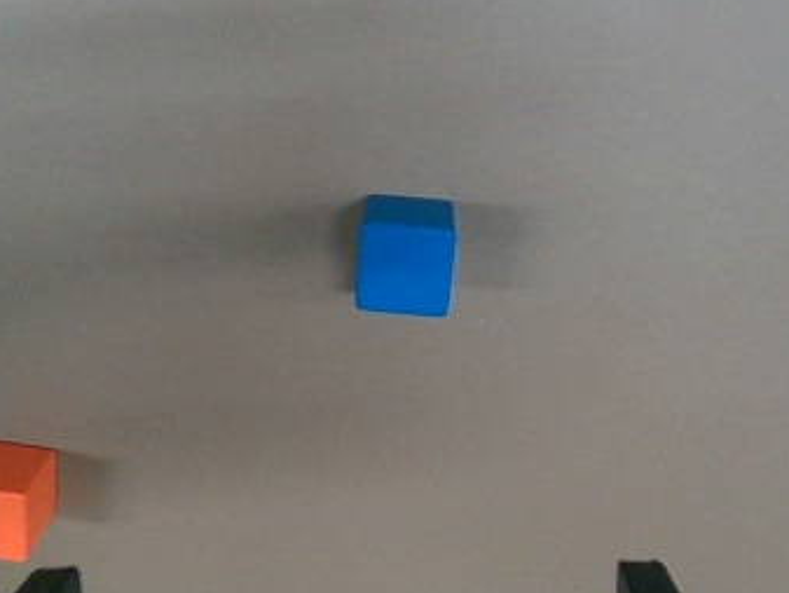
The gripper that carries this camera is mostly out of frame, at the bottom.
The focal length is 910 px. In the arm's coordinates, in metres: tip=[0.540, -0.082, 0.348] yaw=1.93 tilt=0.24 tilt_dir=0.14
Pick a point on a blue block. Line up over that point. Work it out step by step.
Blue block: pixel (408, 233)
Spot straight below the gripper: (417, 132)
Gap right in the image ~ -0.003 m
Gap up in the image ~ -0.043 m
Image right, in the arm's axes = (cos(yaw), sin(yaw)) = (cos(1.93), sin(1.93)) = (-0.352, 0.936)
Image up, in the arm's axes = (-sin(yaw), cos(yaw)) = (-0.936, -0.352)
Move = gap right * image right + gap up * image up = -0.003 * (-0.352, 0.936) + (-0.043) * (-0.936, -0.352) = (0.041, 0.012) m
New position = tip + move = (0.540, -0.082) + (0.041, 0.012) = (0.581, -0.070) m
Length of the move = sqrt(0.041**2 + 0.012**2) = 0.043 m
Lined up before the move (within 0.02 m)? 0.043 >= 0.02, so no
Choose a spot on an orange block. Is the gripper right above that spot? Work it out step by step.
Orange block: pixel (1, 491)
Spot straight below the gripper: (417, 132)
Gap right in the image ~ -0.246 m
Gap up in the image ~ -0.202 m
Image right, in the arm's axes = (cos(yaw), sin(yaw)) = (cos(1.93), sin(1.93)) = (-0.352, 0.936)
Image up, in the arm's axes = (-sin(yaw), cos(yaw)) = (-0.936, -0.352)
Move = gap right * image right + gap up * image up = -0.246 * (-0.352, 0.936) + (-0.202) * (-0.936, -0.352) = (0.276, -0.159) m
New position = tip + move = (0.540, -0.082) + (0.276, -0.159) = (0.816, -0.241) m
Length of the move = sqrt(0.276**2 + (-0.159)**2) = 0.319 m
Lined up (within 0.02 m)? 0.319 >= 0.02, so no
